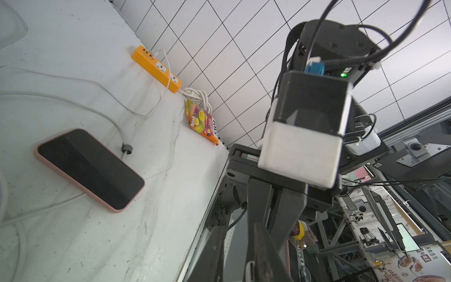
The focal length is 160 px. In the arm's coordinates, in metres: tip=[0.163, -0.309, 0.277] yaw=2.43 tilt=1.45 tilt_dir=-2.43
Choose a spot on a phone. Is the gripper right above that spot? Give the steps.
Phone: at (90, 168)
Spot straight below the gripper: below the image
Gap right in the image ≈ -0.084 m
Gap up in the image ≈ 0.143 m
Image right, in the arm's axes = (cos(yaw), sin(yaw)) = (cos(2.43), sin(2.43)) = (-0.757, 0.653)
Image up, in the arm's axes = (-sin(yaw), cos(yaw)) = (-0.653, -0.757)
Move = gap right × image right + gap up × image up = -0.084 × (-0.757, 0.653) + 0.143 × (-0.653, -0.757) = (-0.030, -0.163) m
New position = tip + move = (0.163, -0.309) + (-0.030, -0.163) = (0.133, -0.472) m
Distance to move = √((-0.030)² + (-0.163)²) = 0.166 m
Lined up (within 0.02 m)? 0.166 ≥ 0.02, so no
